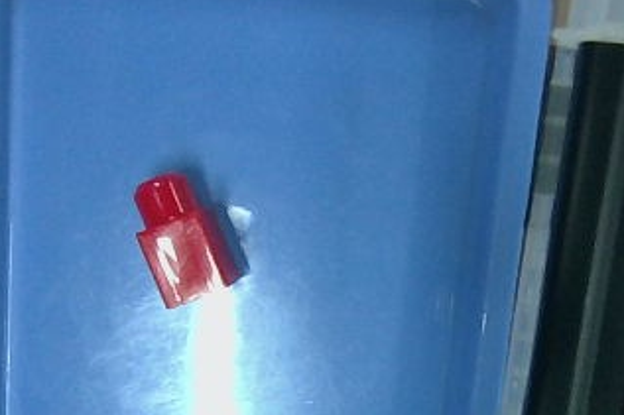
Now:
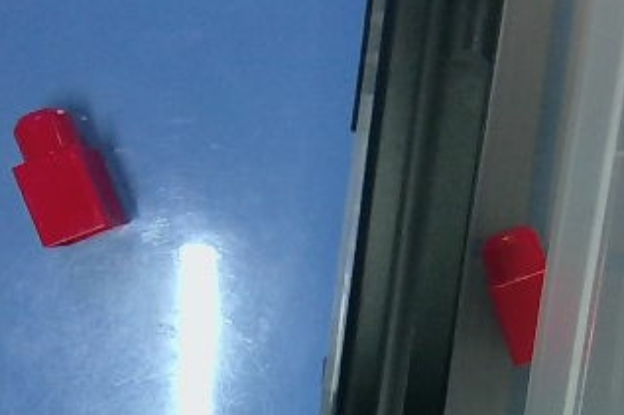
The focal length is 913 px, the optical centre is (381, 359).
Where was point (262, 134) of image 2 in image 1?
[371, 189]
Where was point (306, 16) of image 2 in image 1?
[414, 74]
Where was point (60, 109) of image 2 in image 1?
[178, 173]
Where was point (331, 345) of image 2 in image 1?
out of view
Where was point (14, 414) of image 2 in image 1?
out of view
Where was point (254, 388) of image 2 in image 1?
out of view
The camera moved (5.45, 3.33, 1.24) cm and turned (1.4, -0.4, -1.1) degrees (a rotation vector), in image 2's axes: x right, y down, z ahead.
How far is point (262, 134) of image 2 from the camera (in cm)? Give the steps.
In image 1: (371, 189)
Lens distortion: small
With the camera's turn undone = (371, 189) rotated by (-1.4, 0.4, 1.1) degrees = (380, 212)
Disparity in x = 380 - 262 = 118 px
Pixels from centre = 380 - 381 = -1 px
Depth = (focal length · move right - pixels from centre · move ahead) / disparity = (913 · 5.45 - (-1) · 1.24) / 118 = (4975.85 - (-1.24)) / 118 = 4977.09 / 118 = 42.2 cm
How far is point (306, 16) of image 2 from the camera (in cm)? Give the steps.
In image 1: (414, 74)
Lens distortion: small
With the camera's turn undone = (414, 74) rotated by (-1.4, 0.4, 1.1) degrees = (425, 99)
Disparity in x = 425 - 306 = 119 px
Pixels from centre = 425 - 381 = 44 px
Depth = (focal length · move right - pixels from centre · move ahead) / disparity = (913 · 5.45 - 44 · 1.24) / 119 = (4975.85 - 54.56) / 119 = 4921.29 / 119 = 41.4 cm
